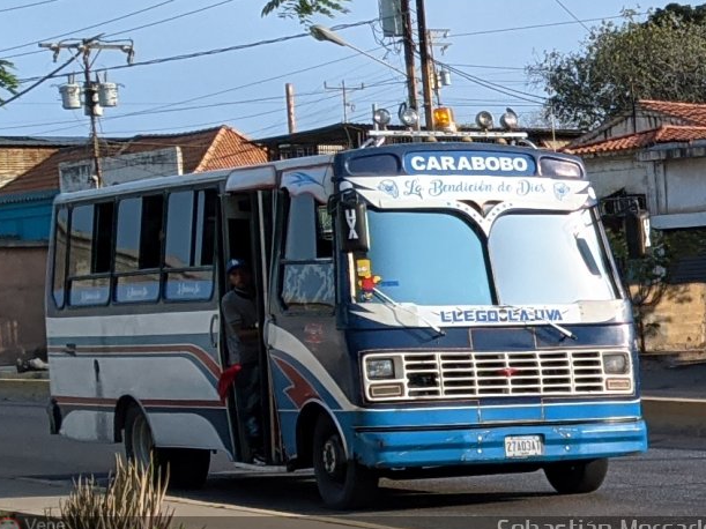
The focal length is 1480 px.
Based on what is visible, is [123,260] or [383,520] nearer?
[383,520]

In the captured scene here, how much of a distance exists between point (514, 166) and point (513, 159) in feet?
0.24

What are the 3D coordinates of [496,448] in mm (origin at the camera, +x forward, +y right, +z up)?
(10721, 1041, -1339)

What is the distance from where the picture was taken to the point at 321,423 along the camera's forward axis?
444 inches

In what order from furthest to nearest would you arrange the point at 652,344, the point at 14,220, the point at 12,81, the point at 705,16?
the point at 705,16 → the point at 14,220 → the point at 652,344 → the point at 12,81

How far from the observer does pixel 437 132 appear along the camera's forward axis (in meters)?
12.6

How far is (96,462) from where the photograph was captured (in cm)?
1623

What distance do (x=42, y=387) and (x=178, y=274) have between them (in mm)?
16096

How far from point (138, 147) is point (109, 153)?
3.77ft

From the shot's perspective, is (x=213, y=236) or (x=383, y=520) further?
(x=213, y=236)

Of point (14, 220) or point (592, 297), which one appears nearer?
point (592, 297)

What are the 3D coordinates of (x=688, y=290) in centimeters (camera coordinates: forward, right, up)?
(2738, 622, -48)

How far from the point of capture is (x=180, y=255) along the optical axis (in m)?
13.0

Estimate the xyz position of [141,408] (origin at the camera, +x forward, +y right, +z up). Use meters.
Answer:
(13.56, -1.94, -1.32)

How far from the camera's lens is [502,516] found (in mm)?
10666

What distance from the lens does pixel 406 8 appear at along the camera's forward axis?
29.7 m

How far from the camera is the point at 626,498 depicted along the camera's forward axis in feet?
37.4

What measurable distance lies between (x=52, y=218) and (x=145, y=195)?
2.13 metres

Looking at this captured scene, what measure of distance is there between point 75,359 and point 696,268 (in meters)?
19.6

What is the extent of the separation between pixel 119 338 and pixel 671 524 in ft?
19.2

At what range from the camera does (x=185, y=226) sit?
42.6 feet

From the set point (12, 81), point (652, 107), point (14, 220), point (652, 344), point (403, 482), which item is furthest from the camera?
point (14, 220)

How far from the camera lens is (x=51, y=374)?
15121 millimetres
